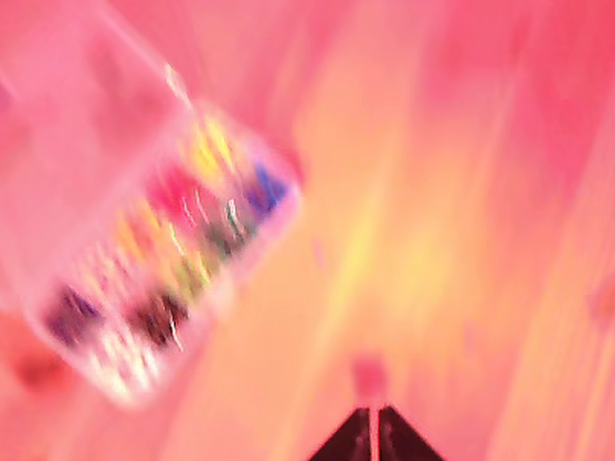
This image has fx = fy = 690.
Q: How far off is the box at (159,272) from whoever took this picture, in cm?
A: 31.7 centimetres
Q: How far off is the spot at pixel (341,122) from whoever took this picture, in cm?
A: 33.6 centimetres
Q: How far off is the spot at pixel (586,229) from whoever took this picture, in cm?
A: 31.8 centimetres
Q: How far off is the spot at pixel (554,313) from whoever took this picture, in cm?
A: 31.1 centimetres
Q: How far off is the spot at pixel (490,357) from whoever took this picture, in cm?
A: 30.9 centimetres
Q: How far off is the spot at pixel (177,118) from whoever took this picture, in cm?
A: 33.1 centimetres
